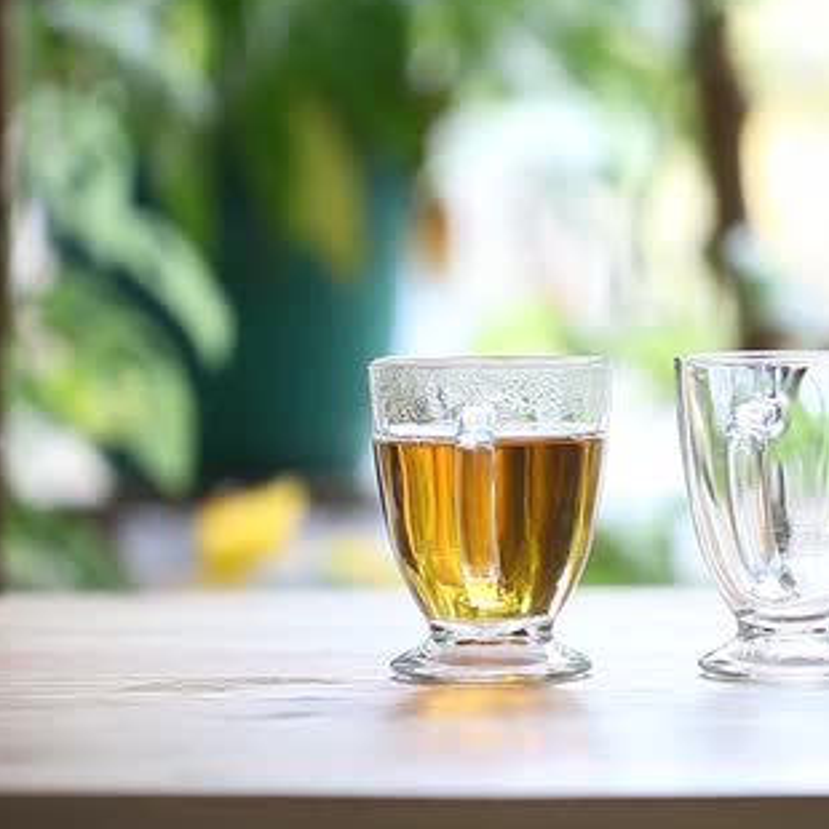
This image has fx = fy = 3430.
Q: Estimate how far from the lens the clear drinking glass near x=798, y=501 is. I need it in m. No need to be exact.
A: 1.04
Q: Could you tell me how far apart the glass rim near x=800, y=357 and the clear drinking glass near x=798, y=501 really are? I need it in m. No need to be exact.
A: 0.04
